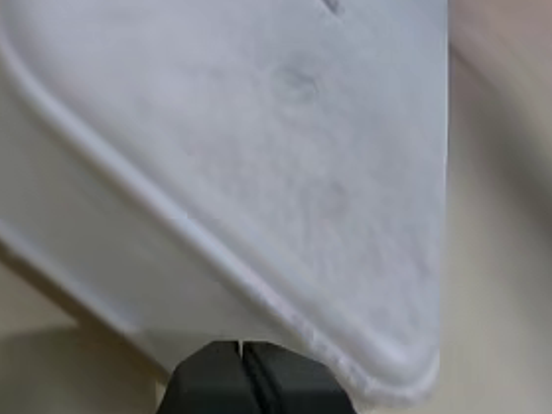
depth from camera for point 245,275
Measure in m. approx. 0.098m
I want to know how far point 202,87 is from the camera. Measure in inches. approx. 4.2in
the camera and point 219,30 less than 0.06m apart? no
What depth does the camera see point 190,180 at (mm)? approx. 96mm
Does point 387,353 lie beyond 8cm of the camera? yes
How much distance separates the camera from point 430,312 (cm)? approx. 12.0cm
